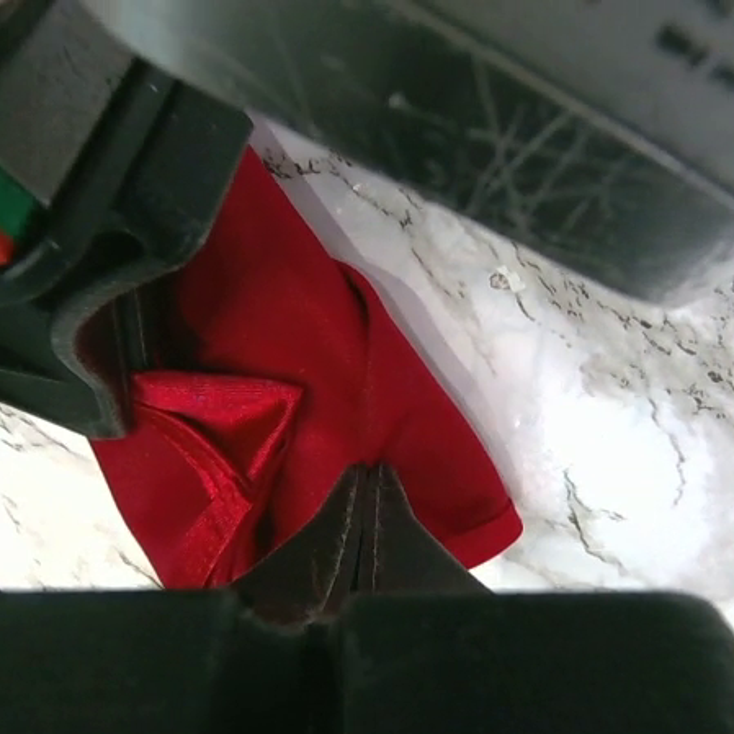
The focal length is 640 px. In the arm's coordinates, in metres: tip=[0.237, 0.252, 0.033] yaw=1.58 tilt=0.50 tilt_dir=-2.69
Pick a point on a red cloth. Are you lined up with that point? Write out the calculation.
Red cloth: pixel (299, 384)
Going straight down, the gripper lands at: (389, 442)
Gap right in the picture ≈ -0.019 m
Gap up in the picture ≈ 0.019 m
Picture right, in the arm's axes = (cos(yaw), sin(yaw)) = (cos(1.58), sin(1.58)) = (-0.009, 1.000)
Picture up, in the arm's axes = (-sin(yaw), cos(yaw)) = (-1.000, -0.009)
Move = gap right × picture right + gap up × picture up = -0.019 × (-0.009, 1.000) + 0.019 × (-1.000, -0.009) = (-0.019, -0.019) m
New position = tip + move = (0.237, 0.252) + (-0.019, -0.019) = (0.218, 0.233) m
Length of the move = √((-0.019)² + (-0.019)²) = 0.027 m
Lined up (within 0.02 m)? 0.027 ≥ 0.02, so no
